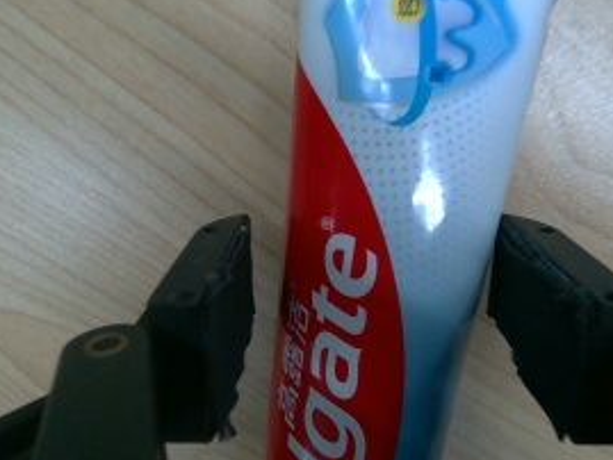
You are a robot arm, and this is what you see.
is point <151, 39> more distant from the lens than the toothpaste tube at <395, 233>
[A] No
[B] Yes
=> [B] Yes
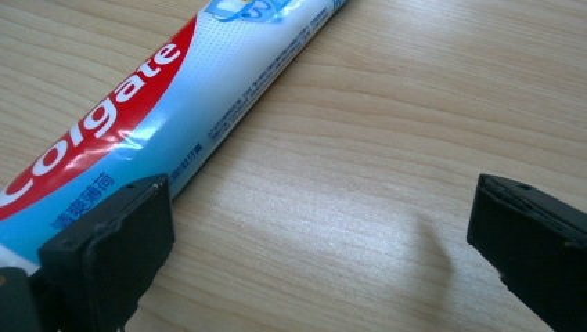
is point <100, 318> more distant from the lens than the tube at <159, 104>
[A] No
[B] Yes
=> [A] No
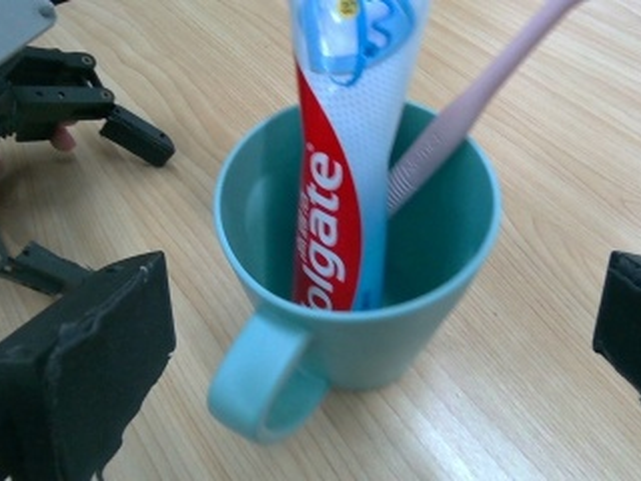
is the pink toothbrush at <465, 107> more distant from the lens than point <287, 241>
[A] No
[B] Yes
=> [A] No
